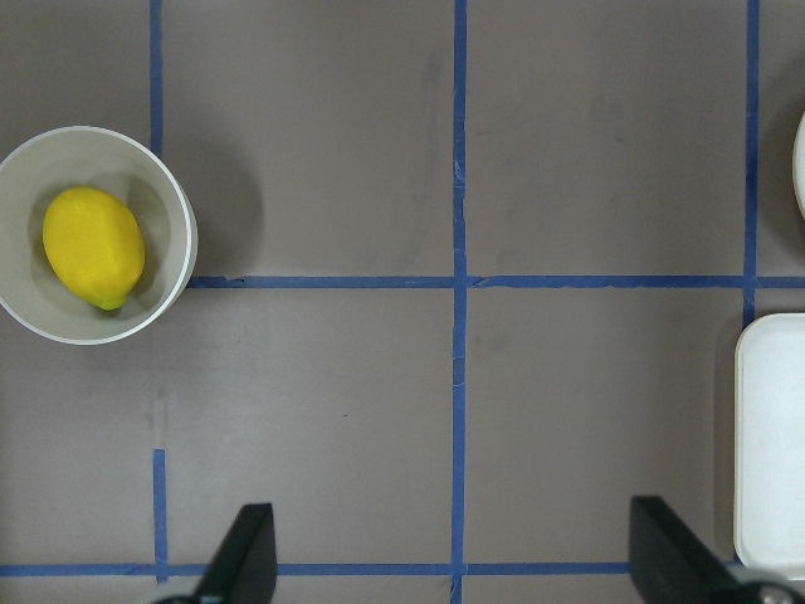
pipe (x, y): Not in this picture.
